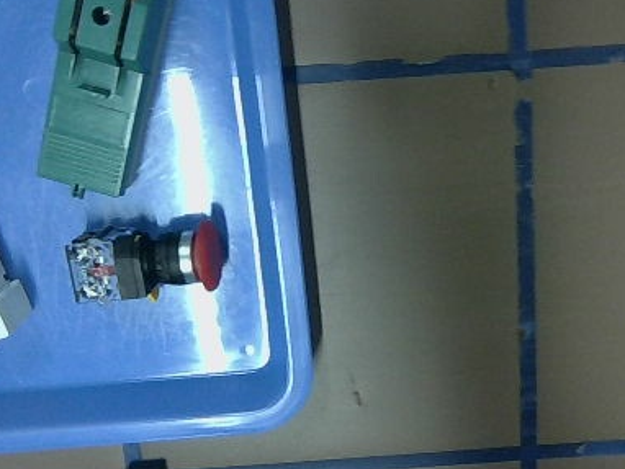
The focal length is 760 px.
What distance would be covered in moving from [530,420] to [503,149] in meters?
0.170

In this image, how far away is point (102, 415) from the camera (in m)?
0.442

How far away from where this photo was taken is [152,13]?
362mm

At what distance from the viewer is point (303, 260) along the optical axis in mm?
436

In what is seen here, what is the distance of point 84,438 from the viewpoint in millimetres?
440

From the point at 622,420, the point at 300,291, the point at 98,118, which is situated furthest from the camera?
the point at 622,420

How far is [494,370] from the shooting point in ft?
1.492

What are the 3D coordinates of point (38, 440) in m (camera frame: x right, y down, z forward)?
(-0.155, 0.117, 0.440)

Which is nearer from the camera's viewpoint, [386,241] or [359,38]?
[359,38]

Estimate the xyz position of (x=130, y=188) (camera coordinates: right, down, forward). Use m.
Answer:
(-0.101, -0.026, 0.425)

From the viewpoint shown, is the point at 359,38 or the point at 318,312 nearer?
the point at 359,38

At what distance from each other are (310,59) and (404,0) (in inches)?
2.32

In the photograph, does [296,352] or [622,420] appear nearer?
[296,352]

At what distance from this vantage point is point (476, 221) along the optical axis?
1.407 feet

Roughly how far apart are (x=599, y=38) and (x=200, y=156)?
8.89 inches

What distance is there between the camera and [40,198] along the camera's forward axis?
42.6 cm

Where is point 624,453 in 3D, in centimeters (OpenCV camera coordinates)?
(19.3, 13.6, 47.0)

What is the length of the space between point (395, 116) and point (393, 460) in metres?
0.211

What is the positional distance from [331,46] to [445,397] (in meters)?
0.219

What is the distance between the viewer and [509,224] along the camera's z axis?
16.90 inches

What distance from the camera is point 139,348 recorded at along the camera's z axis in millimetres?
452

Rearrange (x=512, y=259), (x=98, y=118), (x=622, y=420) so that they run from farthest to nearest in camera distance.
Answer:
(x=622, y=420) → (x=512, y=259) → (x=98, y=118)

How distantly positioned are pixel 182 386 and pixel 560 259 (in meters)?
0.232
